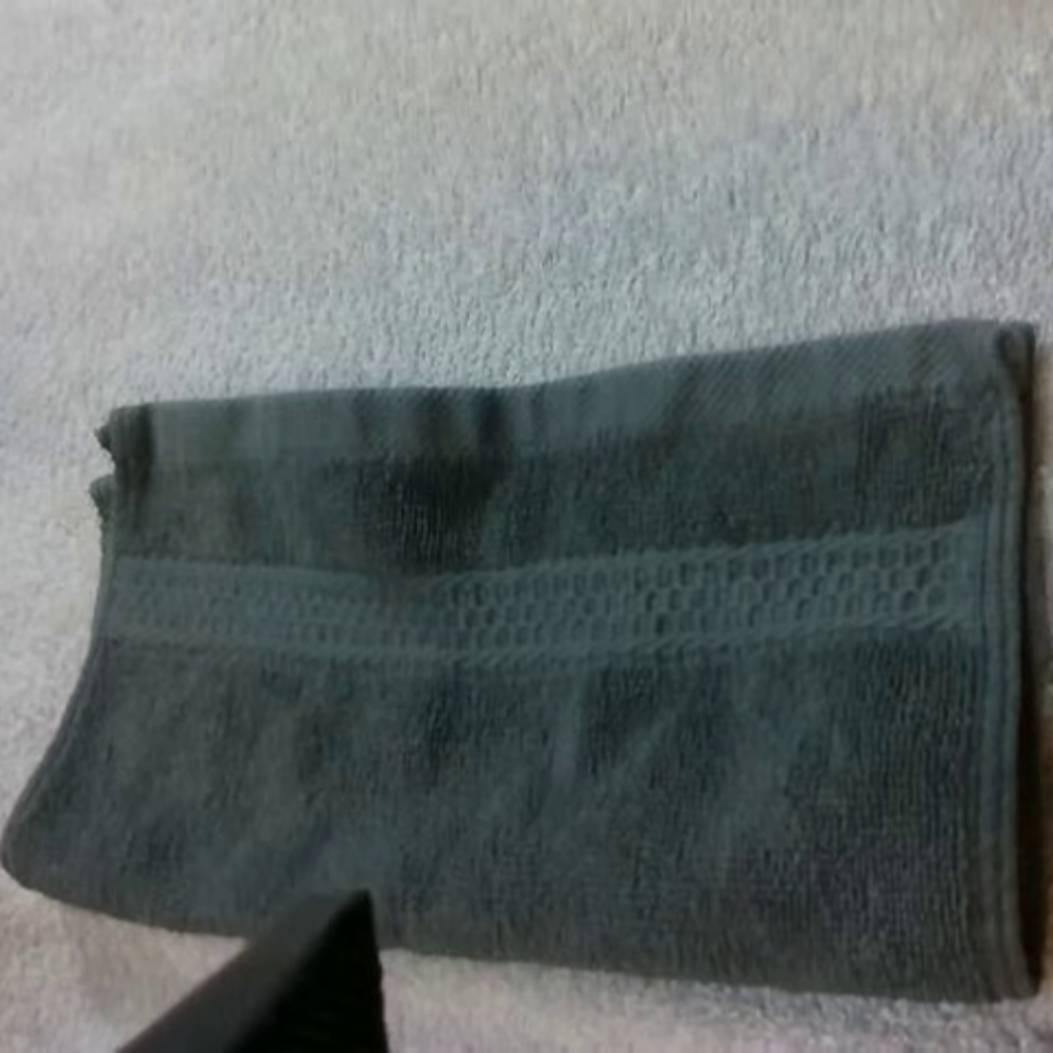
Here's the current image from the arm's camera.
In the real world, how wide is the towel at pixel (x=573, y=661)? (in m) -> Best guess: 0.149 meters.
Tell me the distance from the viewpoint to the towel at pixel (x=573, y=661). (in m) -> The towel at pixel (x=573, y=661) sits about 0.337 meters away.
